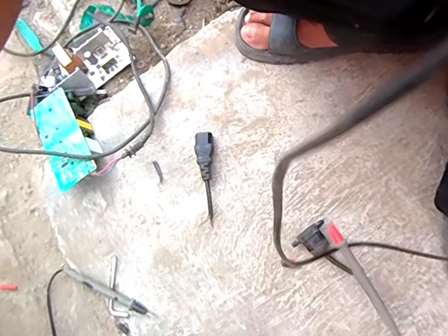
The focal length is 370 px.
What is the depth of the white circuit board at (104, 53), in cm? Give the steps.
Opposite edges: (79, 38), (109, 80)
True size ≈ 8.6 cm
Apparent size = √((109 - 79)² + (80 - 38)²) = 52 px
Distance from the camera = focal length · true size / apparent size = 370 · 8.6 / 52 = 61.2 cm
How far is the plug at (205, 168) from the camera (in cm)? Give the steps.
Opposite edges: (210, 132), (210, 224)
True size ≈ 12.0 cm
Apparent size = 224 - 132 = 92 px
Distance from the camera = focal length · true size / apparent size = 370 · 12.0 / 92 = 48.3 cm
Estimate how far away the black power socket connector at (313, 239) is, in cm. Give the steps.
Opposite edges: (292, 246), (324, 220)
True size ≈ 5.0 cm
Apparent size = √((324 - 292)² + (246 - 220)²) = 41 px
Distance from the camera = focal length · true size / apparent size = 370 · 5.0 / 41 = 45.1 cm
